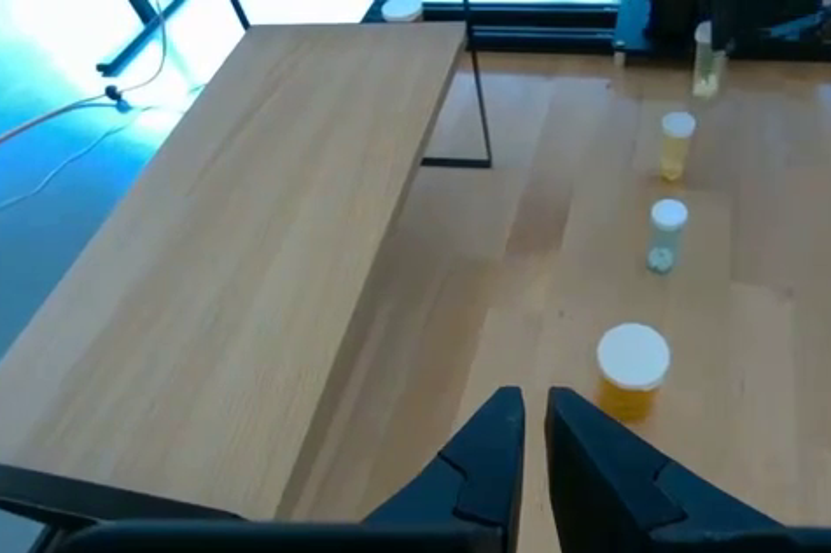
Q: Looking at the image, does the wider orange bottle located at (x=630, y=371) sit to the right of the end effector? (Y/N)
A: Y
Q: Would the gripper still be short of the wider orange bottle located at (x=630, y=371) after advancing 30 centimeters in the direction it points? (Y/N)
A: N
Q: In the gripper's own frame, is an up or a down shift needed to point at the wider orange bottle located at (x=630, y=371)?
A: down
